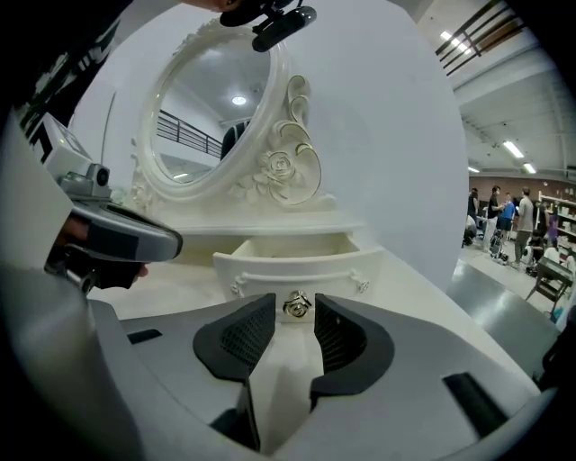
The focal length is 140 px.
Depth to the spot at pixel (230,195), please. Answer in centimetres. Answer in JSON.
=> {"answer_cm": 29.8}
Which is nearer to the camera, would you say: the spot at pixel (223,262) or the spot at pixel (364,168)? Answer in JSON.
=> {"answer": "spot at pixel (223,262)"}
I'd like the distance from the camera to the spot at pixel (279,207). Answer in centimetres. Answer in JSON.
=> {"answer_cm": 29.2}
